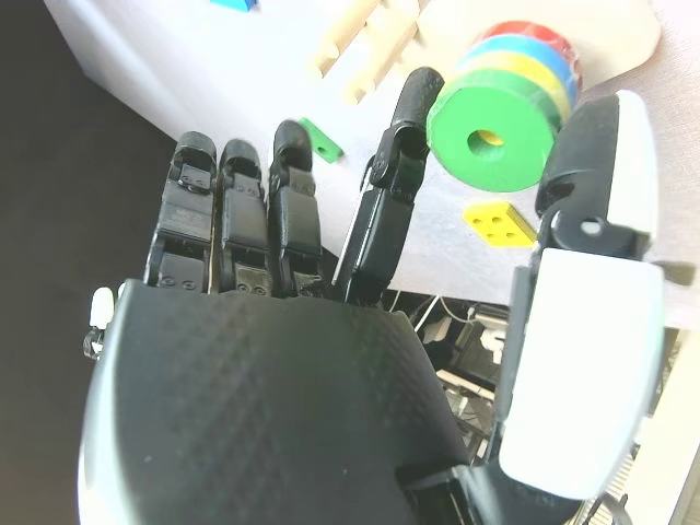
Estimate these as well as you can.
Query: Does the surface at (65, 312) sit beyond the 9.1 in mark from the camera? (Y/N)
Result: Y
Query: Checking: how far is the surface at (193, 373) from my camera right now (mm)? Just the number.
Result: 64
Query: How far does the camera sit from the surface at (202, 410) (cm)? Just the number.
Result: 6.1
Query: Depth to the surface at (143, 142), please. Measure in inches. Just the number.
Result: 24.4
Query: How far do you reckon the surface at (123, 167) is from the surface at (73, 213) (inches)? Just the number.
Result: 4.3
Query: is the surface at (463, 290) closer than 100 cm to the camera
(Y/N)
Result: Y
